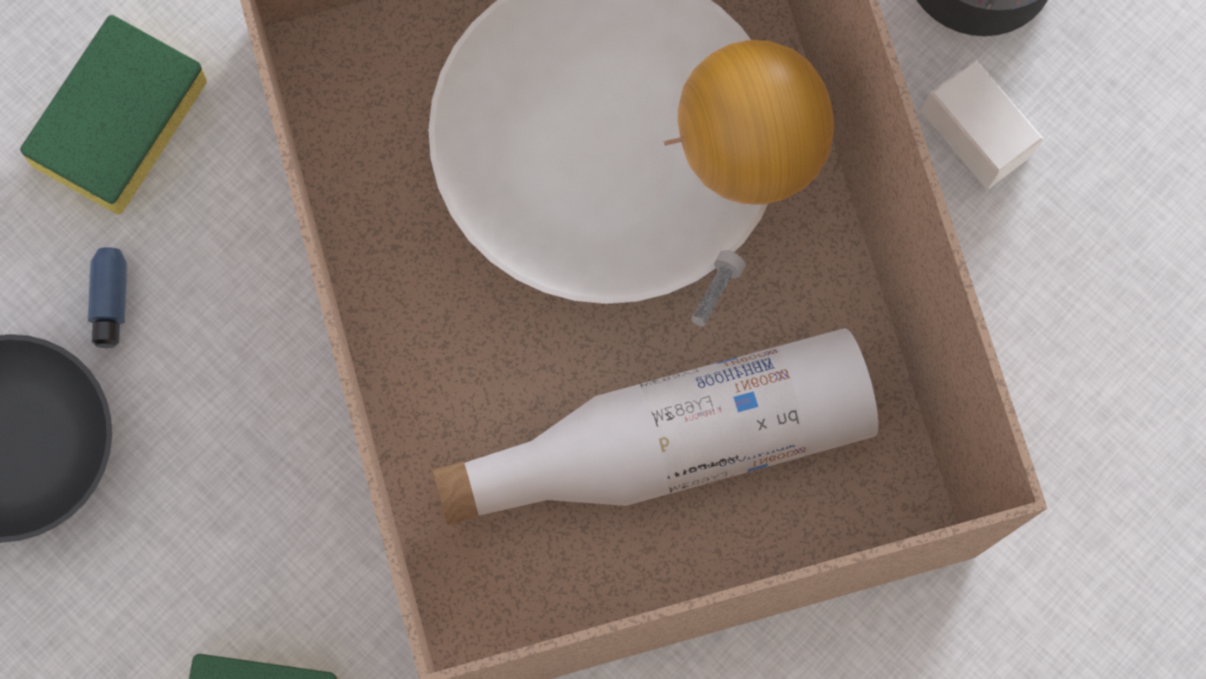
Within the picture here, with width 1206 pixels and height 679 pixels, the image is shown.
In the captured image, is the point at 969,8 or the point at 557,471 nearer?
the point at 557,471

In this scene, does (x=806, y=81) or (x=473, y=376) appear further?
(x=473, y=376)

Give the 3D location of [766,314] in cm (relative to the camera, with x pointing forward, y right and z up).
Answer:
(119.8, 9.0, 1.4)

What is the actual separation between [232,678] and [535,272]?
26.4 centimetres

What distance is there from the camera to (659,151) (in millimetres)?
1214

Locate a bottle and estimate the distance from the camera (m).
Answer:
(680,432), 1.120 m

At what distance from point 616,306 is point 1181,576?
0.34m

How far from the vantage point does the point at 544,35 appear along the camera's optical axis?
1204mm

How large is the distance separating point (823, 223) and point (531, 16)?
0.20 metres

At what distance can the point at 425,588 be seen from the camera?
45.55 inches

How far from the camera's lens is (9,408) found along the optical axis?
1171mm

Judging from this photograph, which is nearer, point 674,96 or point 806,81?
point 806,81

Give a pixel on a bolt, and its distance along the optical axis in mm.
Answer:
(725, 270), 1131 mm

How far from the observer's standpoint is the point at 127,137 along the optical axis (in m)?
1.19

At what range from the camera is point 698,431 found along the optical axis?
1121mm

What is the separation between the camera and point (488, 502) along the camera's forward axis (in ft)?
3.70

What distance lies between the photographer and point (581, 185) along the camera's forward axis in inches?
47.55

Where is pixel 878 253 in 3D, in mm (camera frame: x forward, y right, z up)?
(1187, 150, 47)

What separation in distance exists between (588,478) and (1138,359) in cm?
31.9
